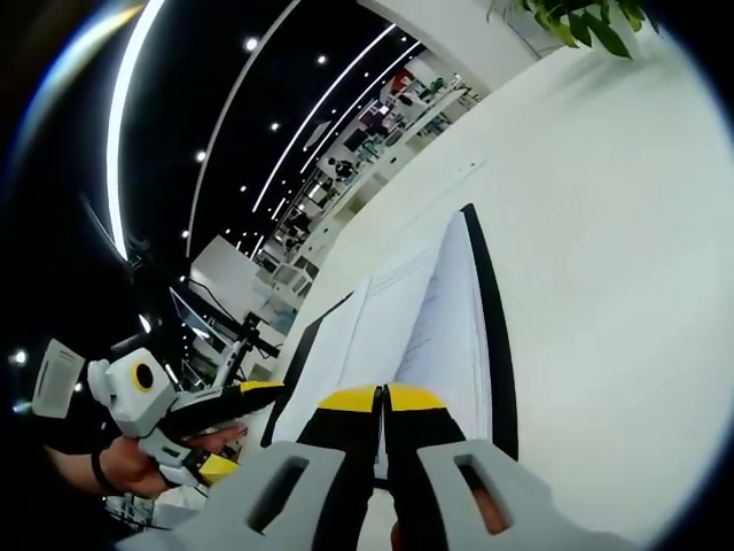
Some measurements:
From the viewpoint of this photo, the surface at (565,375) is 0.097 m away.
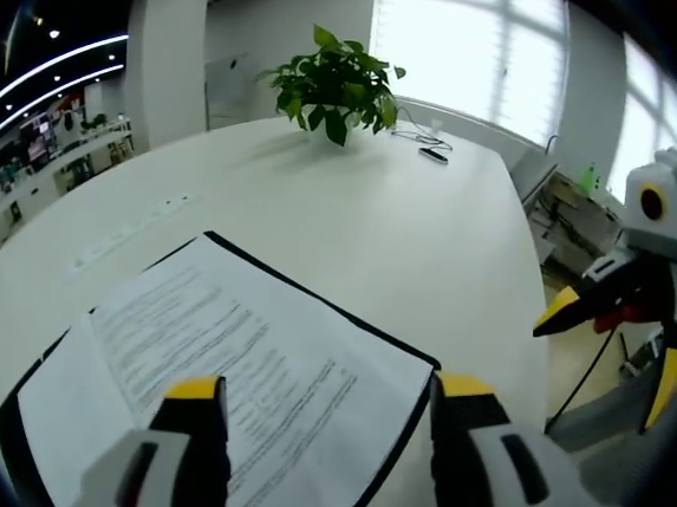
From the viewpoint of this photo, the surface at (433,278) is 0.282 m away.
